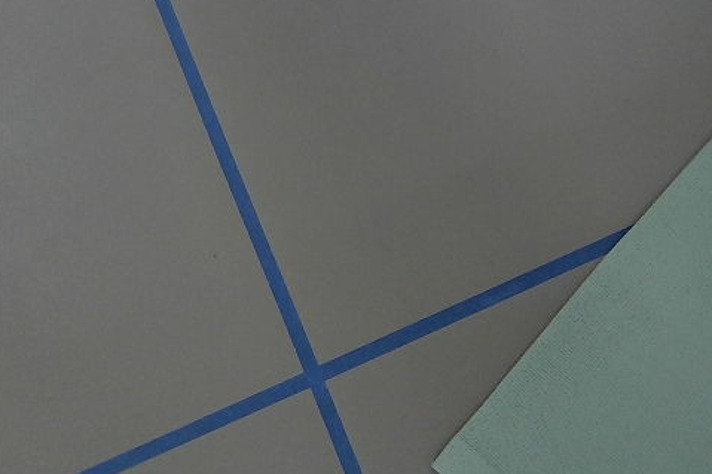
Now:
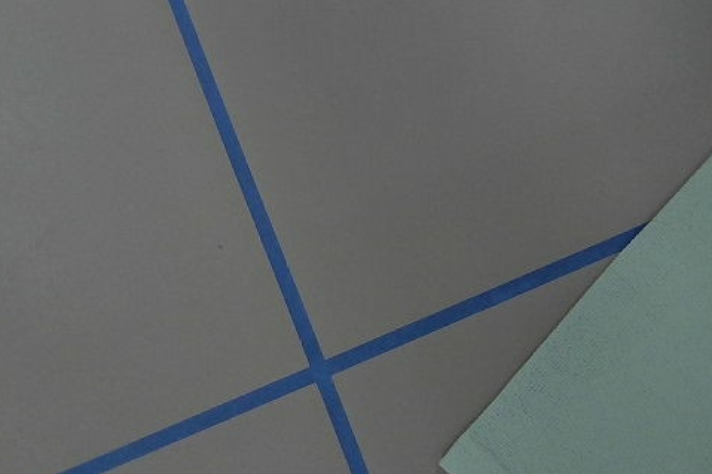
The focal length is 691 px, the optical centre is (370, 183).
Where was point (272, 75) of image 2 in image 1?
[264, 87]
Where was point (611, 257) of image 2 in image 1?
[597, 260]
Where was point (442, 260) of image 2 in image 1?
[431, 266]
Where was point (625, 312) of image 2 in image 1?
[611, 314]
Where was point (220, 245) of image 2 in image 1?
[215, 255]
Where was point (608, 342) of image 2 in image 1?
[596, 343]
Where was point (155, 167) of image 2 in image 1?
[150, 179]
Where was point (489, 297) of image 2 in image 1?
[478, 301]
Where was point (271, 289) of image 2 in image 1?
[265, 296]
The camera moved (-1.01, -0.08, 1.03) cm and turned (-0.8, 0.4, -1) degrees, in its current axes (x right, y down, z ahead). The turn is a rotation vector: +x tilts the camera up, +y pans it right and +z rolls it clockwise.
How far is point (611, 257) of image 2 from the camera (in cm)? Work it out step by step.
Same point in image 1: (597, 260)
Lens distortion: small
With the camera's turn undone = (597, 260) rotated by (0.8, -0.4, 1) degrees = (590, 254)
Disparity in x = 590 - 611 = -21 px
Pixels from centre = 590 - 370 = 220 px
Depth = (focal length * move right - pixels from centre * move ahead) / disparity = (691 * (-1.01) - 220 * 1.03) / (-21) = (-697.91 - 226.6) / (-21) = -924.51 / (-21) = 44.0 cm
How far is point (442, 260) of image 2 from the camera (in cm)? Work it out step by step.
Same point in image 1: (431, 266)
Lens distortion: small
With the camera's turn undone = (431, 266) rotated by (0.8, -0.4, 1) degrees = (425, 257)
Disparity in x = 425 - 442 = -17 px
Pixels from centre = 425 - 370 = 55 px
Depth = (focal length * move right - pixels from centre * move ahead) / disparity = (691 * (-1.01) - 55 * 1.03) / (-17) = (-697.91 - 56.65) / (-17) = -754.56 / (-17) = 44.4 cm
